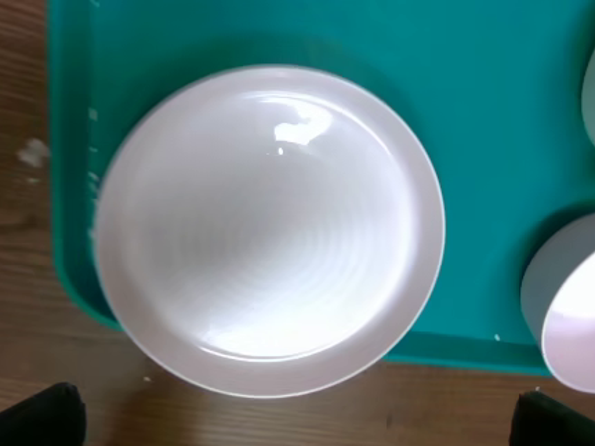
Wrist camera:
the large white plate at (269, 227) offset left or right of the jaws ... Left by 0.017 m
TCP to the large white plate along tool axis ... 0.166 m
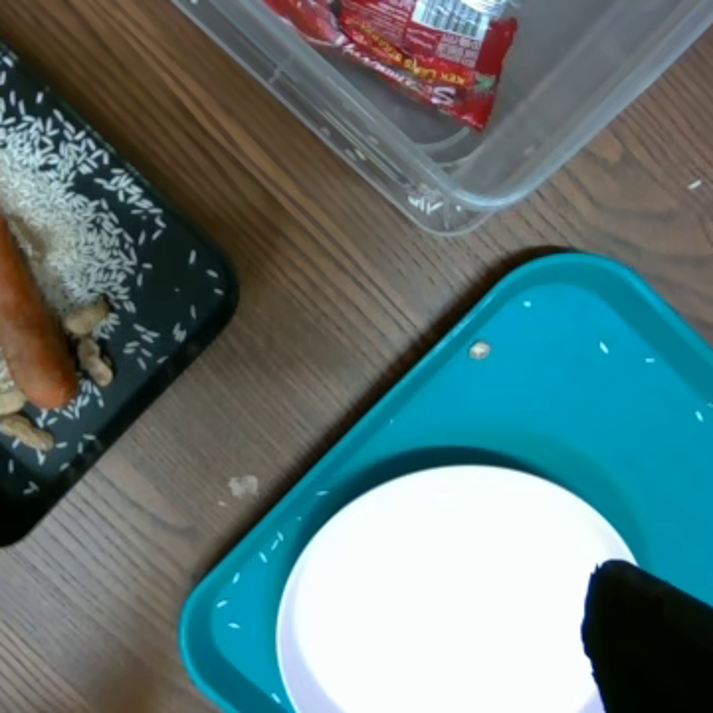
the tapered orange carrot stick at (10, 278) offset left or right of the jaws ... Left by 0.127 m
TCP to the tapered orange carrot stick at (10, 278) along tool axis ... 0.216 m
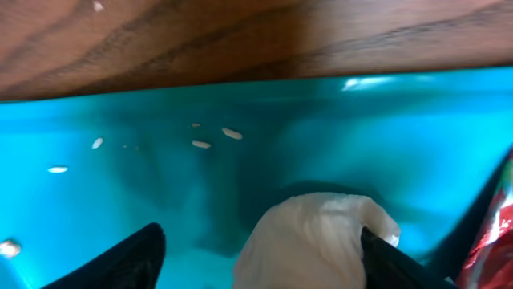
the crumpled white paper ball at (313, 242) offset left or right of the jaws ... Right by 0.019 m
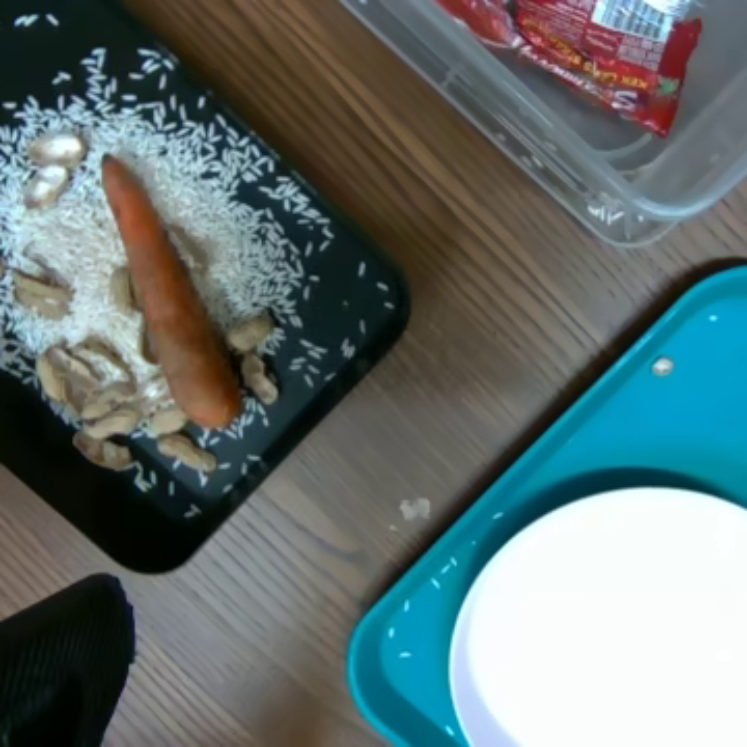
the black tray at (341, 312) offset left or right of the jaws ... Left by 0.054 m
